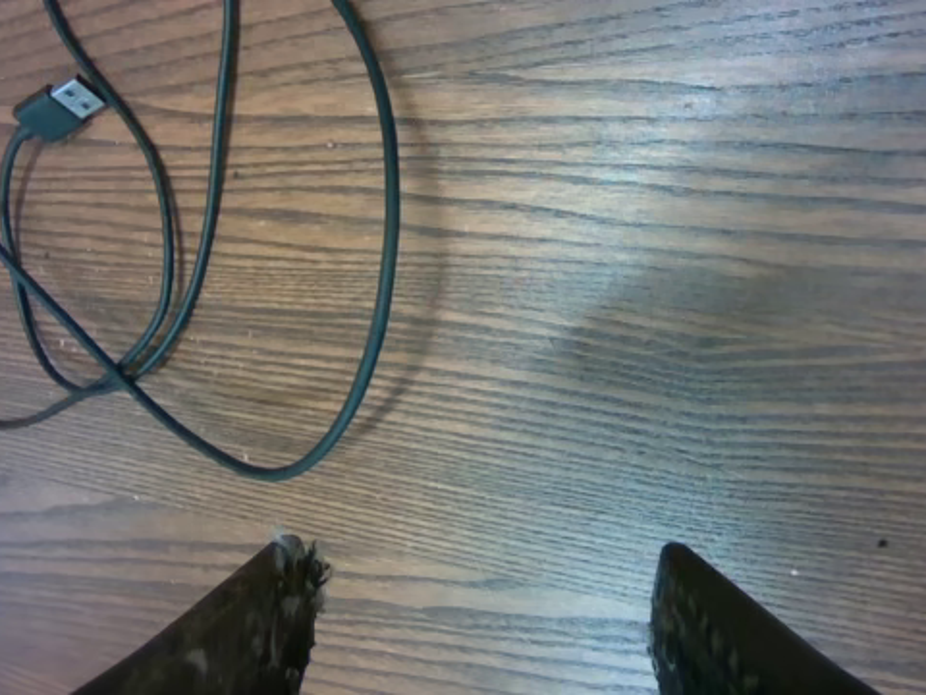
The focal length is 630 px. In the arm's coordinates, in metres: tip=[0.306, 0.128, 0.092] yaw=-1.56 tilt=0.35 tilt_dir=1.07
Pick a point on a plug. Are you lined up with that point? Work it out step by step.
Plug: pixel (60, 107)
Going straight down, the gripper lands at: (600, 379)
Offset right in the image ≈ -0.193 m
Offset up in the image ≈ 0.083 m
Image right, in the arm's axes = (cos(yaw), sin(yaw)) = (cos(-1.56), sin(-1.56)) = (0.011, -1.000)
Image up, in the arm's axes = (-sin(yaw), cos(yaw)) = (1.000, 0.011)
Move = offset right × image right + offset up × image up = -0.193 × (0.011, -1.000) + 0.083 × (1.000, 0.011) = (0.081, 0.194) m
Target = tip + move = (0.306, 0.128) + (0.081, 0.194) = (0.387, 0.322) m
Distance to move = √(0.081² + 0.194²) = 0.210 m
Lined up (within 0.02 m)? 0.210 ≥ 0.02, so no
